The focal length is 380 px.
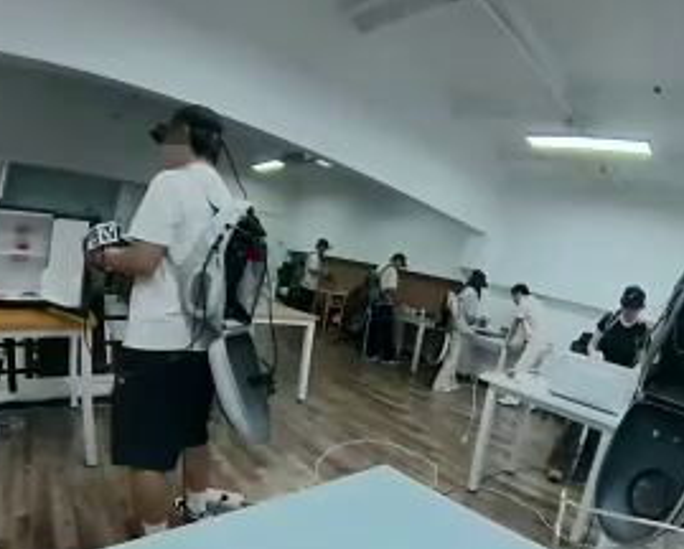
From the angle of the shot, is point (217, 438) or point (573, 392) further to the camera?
point (217, 438)

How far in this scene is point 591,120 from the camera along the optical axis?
11.404 ft

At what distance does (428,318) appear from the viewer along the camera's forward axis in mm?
4821

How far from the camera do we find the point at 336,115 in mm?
3711

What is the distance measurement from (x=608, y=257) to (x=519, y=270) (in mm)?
1122

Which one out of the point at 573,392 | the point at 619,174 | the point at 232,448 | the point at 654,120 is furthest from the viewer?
the point at 619,174

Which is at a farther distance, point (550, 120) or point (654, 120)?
point (550, 120)

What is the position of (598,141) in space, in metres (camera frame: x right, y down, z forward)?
(2.029, -1.311, 2.902)

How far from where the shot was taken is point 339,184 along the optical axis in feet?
22.214

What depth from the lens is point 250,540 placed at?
0.553 meters

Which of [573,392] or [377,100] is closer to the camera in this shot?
[573,392]

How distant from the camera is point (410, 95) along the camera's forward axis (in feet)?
13.397

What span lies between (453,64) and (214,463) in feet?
12.694

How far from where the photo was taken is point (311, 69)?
3506mm

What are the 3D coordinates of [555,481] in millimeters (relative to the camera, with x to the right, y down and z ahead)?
(1361, 1395, 2072)

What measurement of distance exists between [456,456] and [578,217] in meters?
3.223

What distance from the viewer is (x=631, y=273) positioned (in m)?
3.368

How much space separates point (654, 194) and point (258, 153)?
539.9 cm

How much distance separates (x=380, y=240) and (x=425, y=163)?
174.7 centimetres

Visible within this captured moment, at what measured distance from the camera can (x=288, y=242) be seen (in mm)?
7222

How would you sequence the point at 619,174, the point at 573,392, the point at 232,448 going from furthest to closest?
the point at 619,174 > the point at 232,448 > the point at 573,392

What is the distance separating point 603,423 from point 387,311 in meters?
3.475

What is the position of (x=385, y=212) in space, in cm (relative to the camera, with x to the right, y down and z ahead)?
(59.2, -90.8, 594.1)
